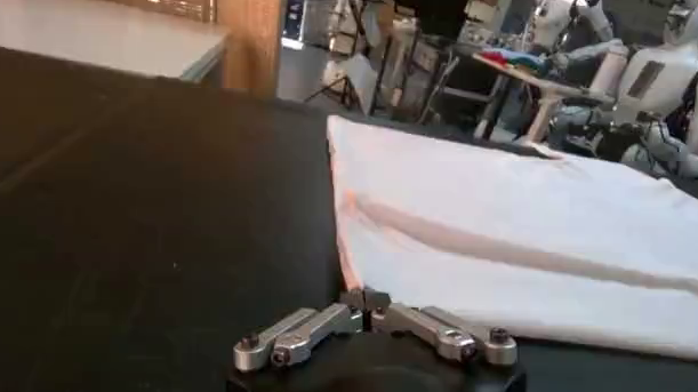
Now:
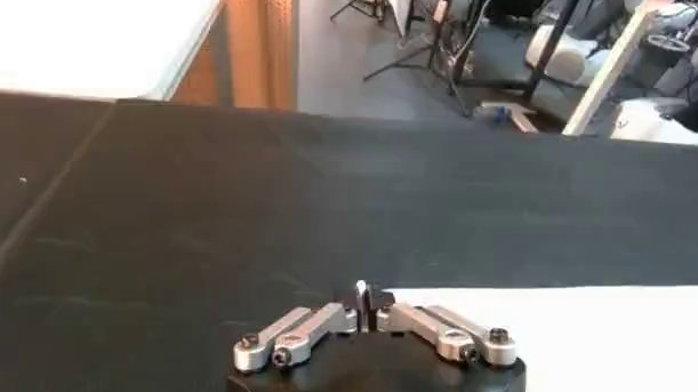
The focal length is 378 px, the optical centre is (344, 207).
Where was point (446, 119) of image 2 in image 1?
hidden
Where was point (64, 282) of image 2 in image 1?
[134, 135]
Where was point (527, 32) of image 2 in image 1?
[473, 127]
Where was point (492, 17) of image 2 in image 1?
[444, 115]
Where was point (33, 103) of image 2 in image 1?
[102, 70]
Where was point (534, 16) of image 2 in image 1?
[477, 117]
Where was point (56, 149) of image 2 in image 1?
[120, 89]
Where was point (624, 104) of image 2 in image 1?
hidden
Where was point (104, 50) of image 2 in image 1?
[143, 57]
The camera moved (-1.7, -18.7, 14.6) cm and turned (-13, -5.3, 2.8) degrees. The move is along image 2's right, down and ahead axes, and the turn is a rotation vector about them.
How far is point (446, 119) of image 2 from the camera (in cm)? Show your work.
Match in image 1: hidden, so can't triangulate
Estimated depth ≈ 200.4 cm
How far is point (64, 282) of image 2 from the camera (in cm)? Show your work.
Match in image 1: (134, 135)
Lens distortion: small
Without the rotation = (134, 135) rotated by (13, 5.3, -2.8) degrees = (160, 56)
Disparity in y = 56 - 282 = -226 px
Pixels from centre = 56 - 207 = -151 px
Depth = (focal length × move down - pixels from centre × move ahead) / disparity = (378 × (-18.7) - (-151) × 14.6) / (-226) = (-7068.6 - (-2204.6)) / (-226) = -4864 / (-226) = 21.5 cm
